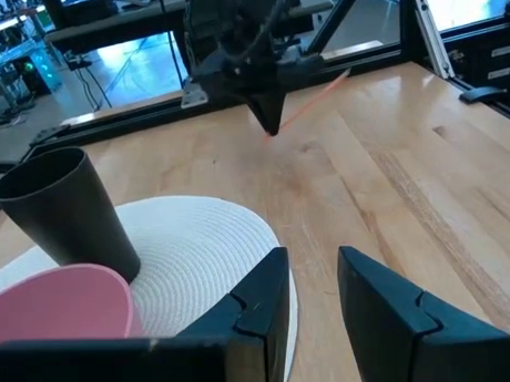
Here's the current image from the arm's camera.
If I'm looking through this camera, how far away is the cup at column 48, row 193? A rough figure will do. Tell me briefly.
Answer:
The camera is 28 centimetres from the cup at column 48, row 193.
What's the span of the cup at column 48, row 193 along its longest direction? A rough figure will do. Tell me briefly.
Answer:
My estimate is 14 centimetres.
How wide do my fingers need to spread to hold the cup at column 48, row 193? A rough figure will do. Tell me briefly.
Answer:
7 centimetres wide.
